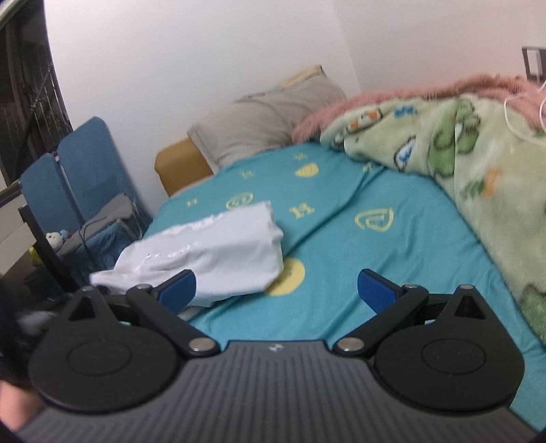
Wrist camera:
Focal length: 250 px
[request] Tell me if the teal bed located at (392, 259) is nearer to the camera than 20 cm. Answer yes or no.
[reply] no
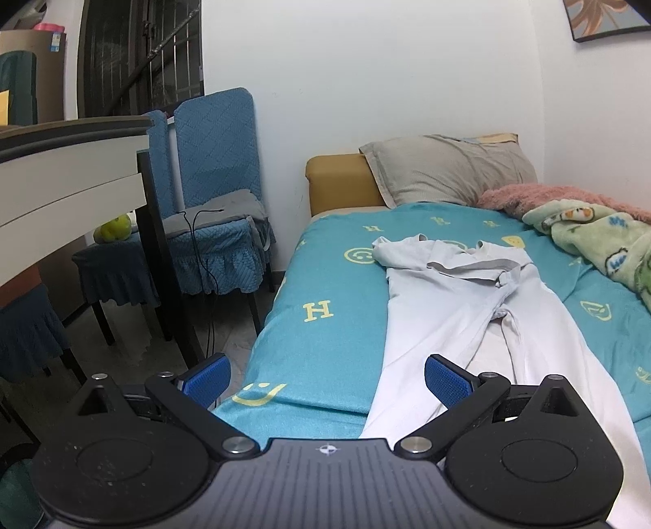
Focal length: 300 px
[request] Tell me if the spot at (443, 422) is nearer to the camera than 4 cm. Answer yes or no.
[reply] no
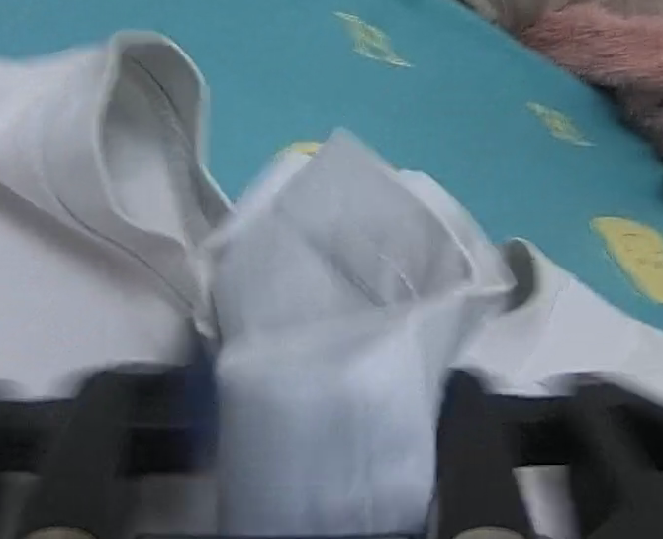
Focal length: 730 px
[request] Tell me if the collar located at (156, 132) is nearer to the camera than 10 cm. Answer yes or no.
[reply] no
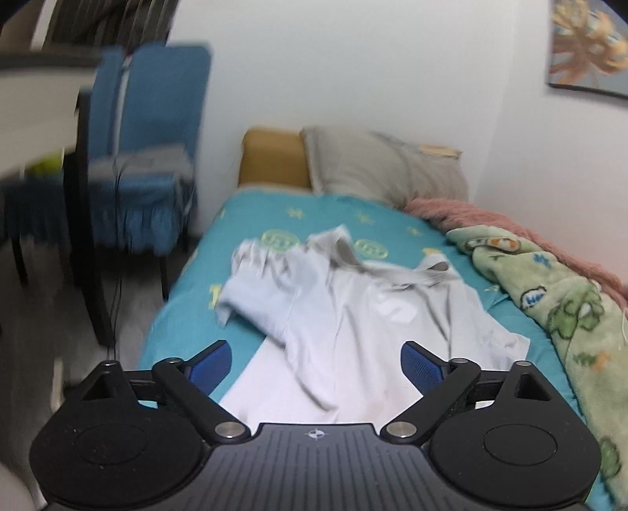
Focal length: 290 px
[request] Tell me if the spot at (461, 96) is nearer to the camera than 40 cm. Answer yes or no.
[reply] no
